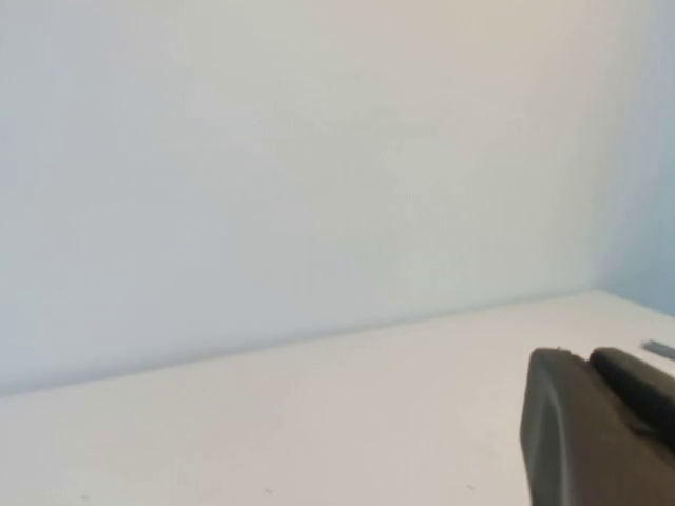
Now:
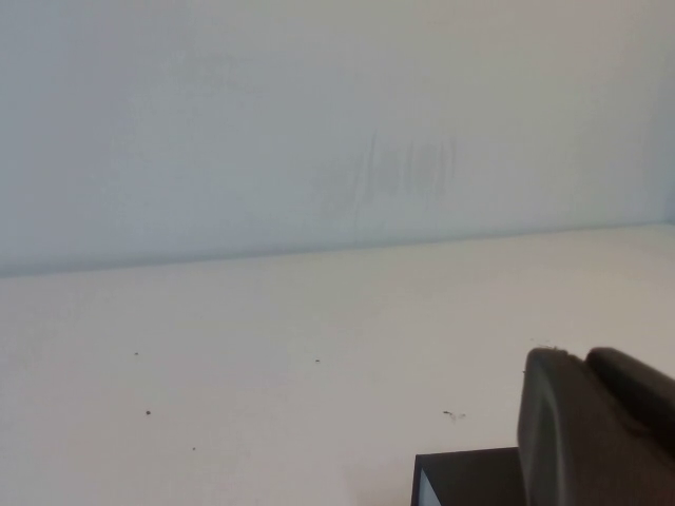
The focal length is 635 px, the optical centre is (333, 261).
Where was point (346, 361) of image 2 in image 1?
[294, 489]
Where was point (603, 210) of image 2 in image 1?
[534, 286]
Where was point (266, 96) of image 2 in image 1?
[203, 209]
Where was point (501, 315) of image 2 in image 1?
[443, 419]
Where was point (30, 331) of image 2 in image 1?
out of view
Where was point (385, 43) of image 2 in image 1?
[317, 153]
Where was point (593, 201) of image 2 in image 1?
[524, 279]
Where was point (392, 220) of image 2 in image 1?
[335, 314]
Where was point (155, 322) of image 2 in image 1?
[99, 453]
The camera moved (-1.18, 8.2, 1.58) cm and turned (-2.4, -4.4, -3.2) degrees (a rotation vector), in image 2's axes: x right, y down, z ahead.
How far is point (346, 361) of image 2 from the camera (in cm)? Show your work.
Match in image 1: (294, 489)
Lens distortion: small
Without the rotation = (294, 489) rotated by (2.4, 4.4, 3.2) degrees = (331, 458)
Disparity in y = 458 - 361 = 97 px
Pixels from centre = 458 - 261 = 197 px
Depth = (focal length * move down - pixels from centre * move ahead) / disparity = (635 * 8.2 - 197 * 1.58) / 97 = (5207 - 311.26) / 97 = 4895.74 / 97 = 50.5 cm
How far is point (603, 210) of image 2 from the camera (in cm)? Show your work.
Match in image 1: (534, 286)
Lens distortion: small
Without the rotation = (534, 286) rotated by (2.4, 4.4, 3.2) degrees = (588, 273)
Disparity in y = 273 - 210 = 63 px
Pixels from centre = 273 - 261 = 12 px
Depth = (focal length * move down - pixels from centre * move ahead) / disparity = (635 * 8.2 - 12 * 1.58) / 63 = (5207 - 18.96) / 63 = 5188.04 / 63 = 82.3 cm
